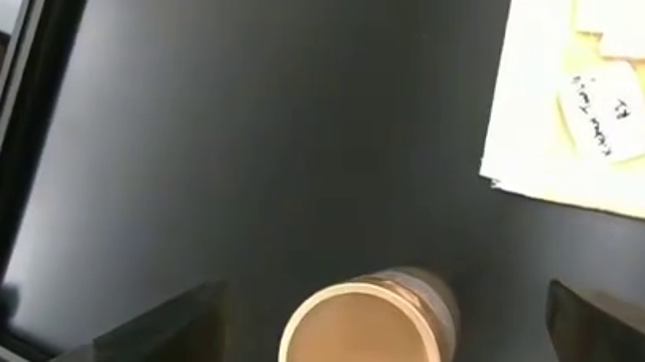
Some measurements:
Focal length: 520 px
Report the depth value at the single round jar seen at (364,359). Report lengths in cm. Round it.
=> Around 18 centimetres
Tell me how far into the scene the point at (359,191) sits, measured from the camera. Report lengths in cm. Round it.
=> Around 29 centimetres
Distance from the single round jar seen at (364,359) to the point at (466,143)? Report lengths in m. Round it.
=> Around 0.14 metres
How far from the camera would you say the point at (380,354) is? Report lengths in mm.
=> Around 176 millimetres
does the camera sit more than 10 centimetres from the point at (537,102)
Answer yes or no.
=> Yes
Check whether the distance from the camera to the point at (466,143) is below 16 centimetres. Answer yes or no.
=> No
